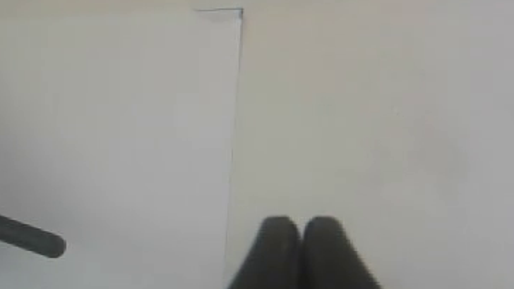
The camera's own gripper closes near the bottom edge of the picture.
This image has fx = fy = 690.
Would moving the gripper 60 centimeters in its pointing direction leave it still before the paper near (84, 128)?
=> no
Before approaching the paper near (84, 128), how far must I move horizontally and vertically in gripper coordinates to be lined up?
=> left 11.4 centimeters / down 8.7 centimeters
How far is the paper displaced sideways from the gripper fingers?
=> left 11.4 centimeters
